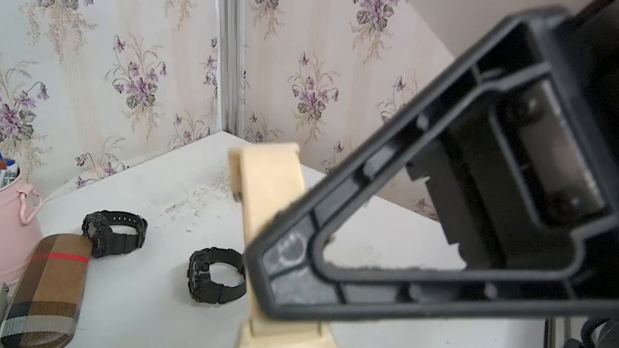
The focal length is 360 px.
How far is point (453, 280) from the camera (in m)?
0.072
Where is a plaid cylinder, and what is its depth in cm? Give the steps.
Position in the image: (38, 327)
Endpoints: (18, 283), (79, 308)
Apparent span = sqrt((79 - 18)^2 + (308 - 283)^2) = 66 px
Actual span: about 6.8 cm
Depth = focal length * actual span / apparent span = 360 * 6.8 / 66 = 37.1 cm
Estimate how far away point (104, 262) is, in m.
0.471
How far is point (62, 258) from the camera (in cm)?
41.8
